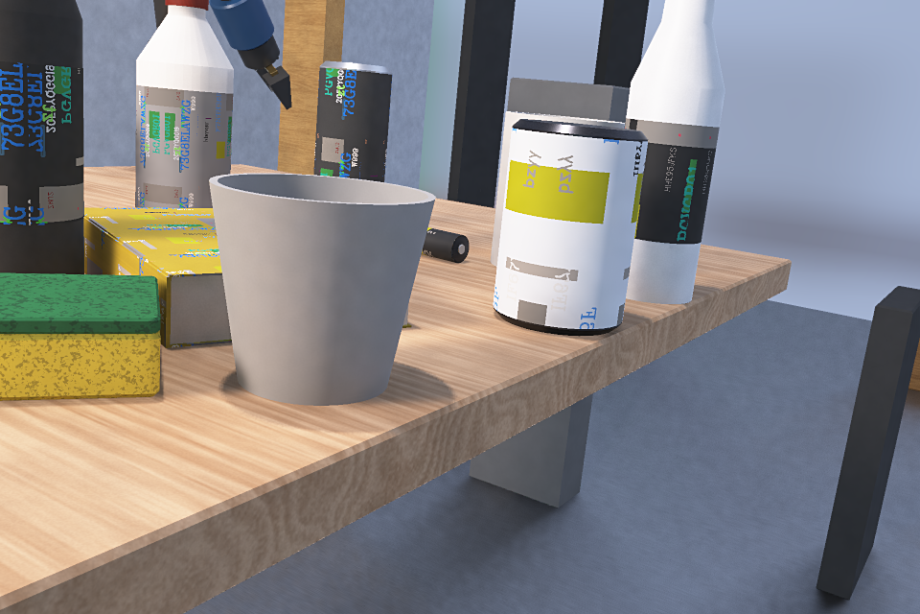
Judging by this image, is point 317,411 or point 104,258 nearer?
point 317,411

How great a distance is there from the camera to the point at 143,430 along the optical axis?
300 mm

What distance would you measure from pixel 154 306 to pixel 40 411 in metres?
0.06

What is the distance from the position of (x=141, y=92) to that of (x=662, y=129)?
366mm

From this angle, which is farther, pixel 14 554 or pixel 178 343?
pixel 178 343

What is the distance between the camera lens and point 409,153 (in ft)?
18.46

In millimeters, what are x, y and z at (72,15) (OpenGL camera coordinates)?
(-185, 139, -421)

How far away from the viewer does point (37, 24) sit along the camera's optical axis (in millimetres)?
406

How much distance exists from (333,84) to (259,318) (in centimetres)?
34.1

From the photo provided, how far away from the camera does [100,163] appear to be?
3.64 meters

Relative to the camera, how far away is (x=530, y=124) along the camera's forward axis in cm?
46.2

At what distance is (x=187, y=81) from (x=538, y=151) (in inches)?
11.67

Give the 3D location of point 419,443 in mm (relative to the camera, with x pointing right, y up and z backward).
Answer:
(-15, -52, -336)

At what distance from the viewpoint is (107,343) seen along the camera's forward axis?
31.8 centimetres

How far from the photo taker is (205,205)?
651 millimetres

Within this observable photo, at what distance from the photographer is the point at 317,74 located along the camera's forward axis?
186.5 cm
